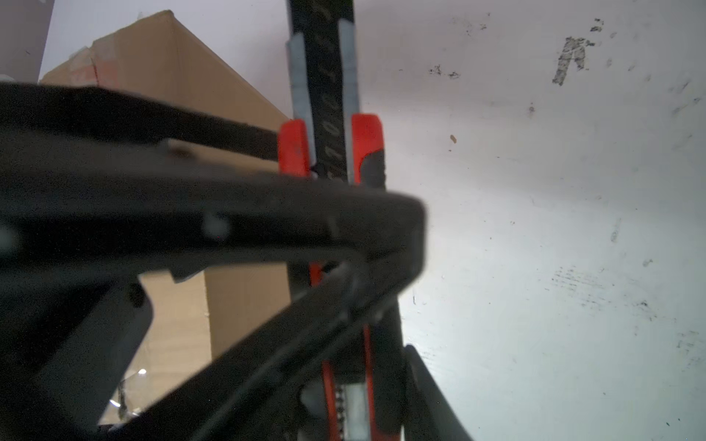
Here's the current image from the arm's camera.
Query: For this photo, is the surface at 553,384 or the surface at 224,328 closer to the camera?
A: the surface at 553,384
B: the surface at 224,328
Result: B: the surface at 224,328
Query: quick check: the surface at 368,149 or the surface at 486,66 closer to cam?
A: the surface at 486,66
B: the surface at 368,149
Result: B: the surface at 368,149
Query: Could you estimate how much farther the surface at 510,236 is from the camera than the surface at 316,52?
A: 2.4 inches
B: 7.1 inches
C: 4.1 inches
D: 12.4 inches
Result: B: 7.1 inches
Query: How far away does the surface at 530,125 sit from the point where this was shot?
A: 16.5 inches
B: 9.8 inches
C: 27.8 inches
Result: B: 9.8 inches
